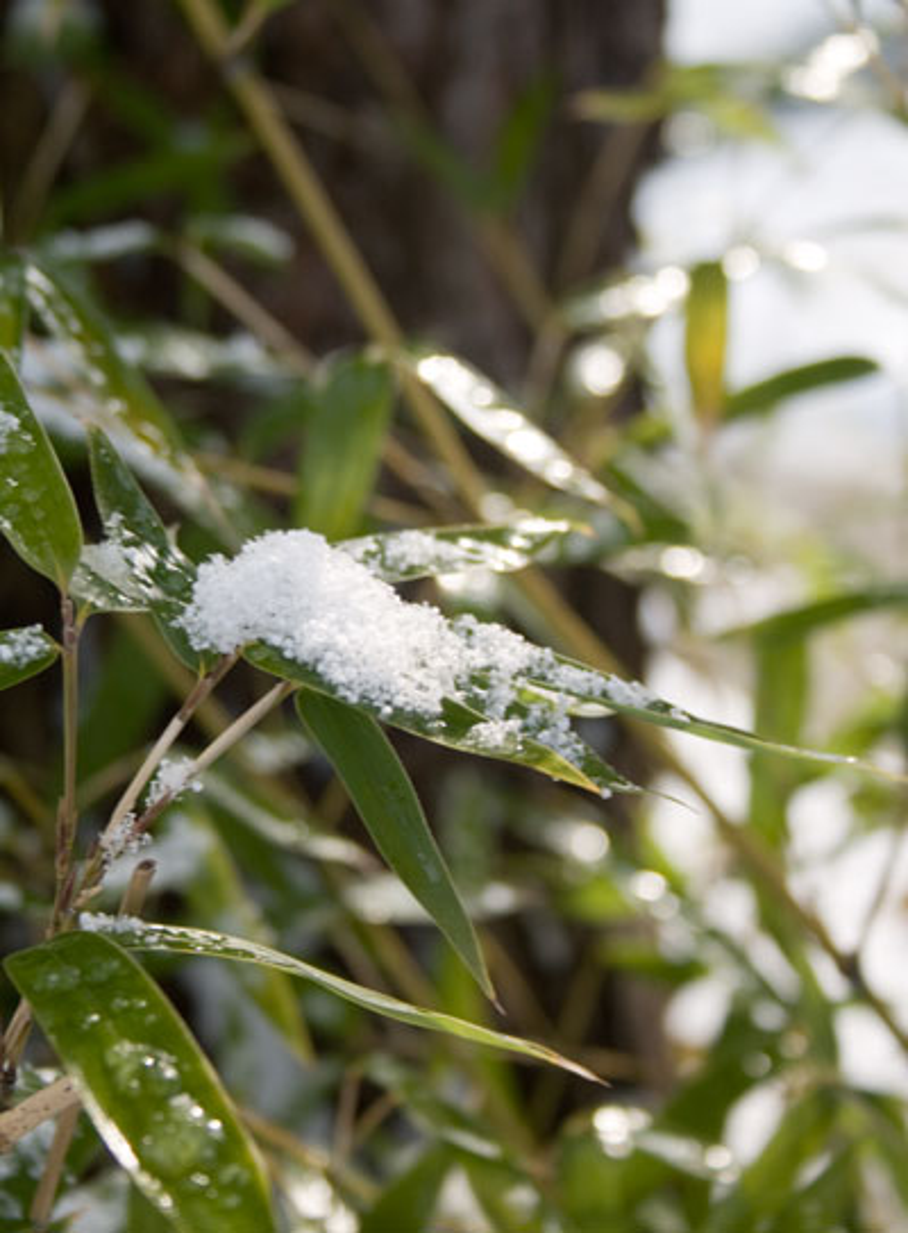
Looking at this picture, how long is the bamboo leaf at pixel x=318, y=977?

92 mm.

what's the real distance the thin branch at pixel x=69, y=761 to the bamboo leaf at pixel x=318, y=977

57 mm.

